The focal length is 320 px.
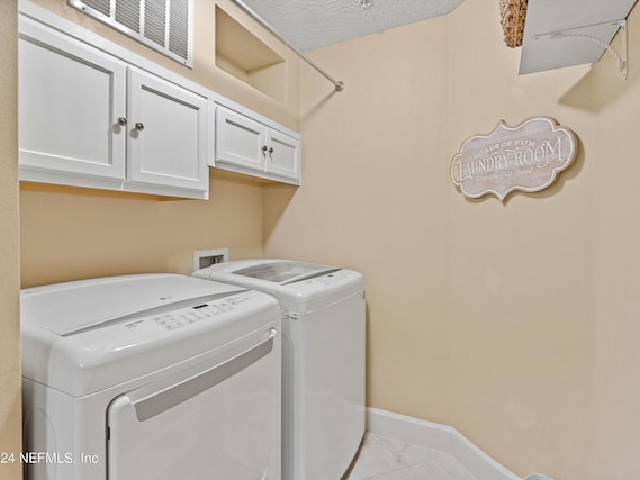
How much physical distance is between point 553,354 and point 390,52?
1.94 metres

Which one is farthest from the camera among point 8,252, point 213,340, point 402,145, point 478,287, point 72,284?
point 402,145

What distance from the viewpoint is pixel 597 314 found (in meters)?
1.25

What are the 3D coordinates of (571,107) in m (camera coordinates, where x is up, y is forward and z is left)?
(0.58, 1.35, -1.11)

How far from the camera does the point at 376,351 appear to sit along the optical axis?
82.8 inches

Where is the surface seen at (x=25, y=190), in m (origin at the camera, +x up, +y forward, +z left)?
(0.19, 1.26, 1.11)

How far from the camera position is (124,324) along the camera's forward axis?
0.88 metres

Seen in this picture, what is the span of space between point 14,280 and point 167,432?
1.62 ft

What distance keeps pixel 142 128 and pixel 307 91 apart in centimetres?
137

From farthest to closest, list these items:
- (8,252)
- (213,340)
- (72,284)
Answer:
(72,284) > (213,340) > (8,252)

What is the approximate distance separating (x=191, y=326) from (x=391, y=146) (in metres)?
1.63

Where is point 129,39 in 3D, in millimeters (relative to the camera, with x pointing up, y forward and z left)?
(801, 1315, 758)

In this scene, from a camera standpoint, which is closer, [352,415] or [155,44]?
[155,44]

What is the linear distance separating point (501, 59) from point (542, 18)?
0.62m

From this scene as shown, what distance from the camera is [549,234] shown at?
1418mm

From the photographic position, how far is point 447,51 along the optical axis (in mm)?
1854

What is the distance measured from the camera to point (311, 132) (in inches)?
91.5

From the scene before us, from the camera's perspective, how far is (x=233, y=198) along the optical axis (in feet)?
7.38

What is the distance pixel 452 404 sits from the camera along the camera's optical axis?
185cm

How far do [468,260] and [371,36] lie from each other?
1.58 m

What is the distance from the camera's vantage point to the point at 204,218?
2014 millimetres

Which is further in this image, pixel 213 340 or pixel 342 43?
pixel 342 43

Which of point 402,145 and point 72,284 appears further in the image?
point 402,145
